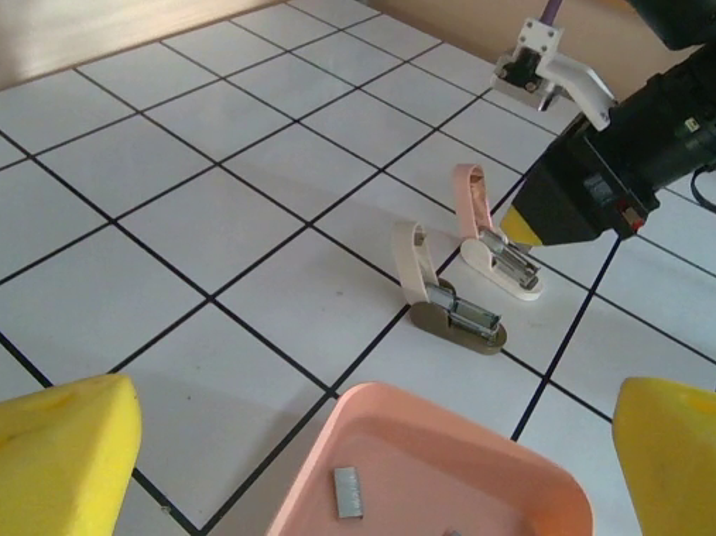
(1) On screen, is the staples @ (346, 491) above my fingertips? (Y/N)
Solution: N
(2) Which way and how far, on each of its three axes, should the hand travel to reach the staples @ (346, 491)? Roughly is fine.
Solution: 1 cm left, 18 cm down and 12 cm forward
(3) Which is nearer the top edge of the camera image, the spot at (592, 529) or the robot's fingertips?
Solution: the robot's fingertips
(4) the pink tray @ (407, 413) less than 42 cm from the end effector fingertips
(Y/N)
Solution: Y
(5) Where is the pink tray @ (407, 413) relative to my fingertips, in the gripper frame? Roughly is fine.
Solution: 2 cm right, 16 cm down and 14 cm forward
